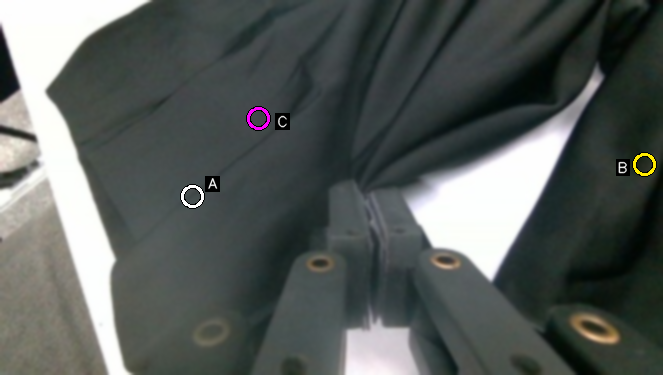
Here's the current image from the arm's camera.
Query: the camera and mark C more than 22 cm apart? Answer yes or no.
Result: No
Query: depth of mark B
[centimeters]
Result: Maybe 10.1 cm.
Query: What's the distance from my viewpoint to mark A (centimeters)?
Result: It's about 12.1 cm away.
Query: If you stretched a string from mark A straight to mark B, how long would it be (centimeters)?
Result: 14.4 cm or so.
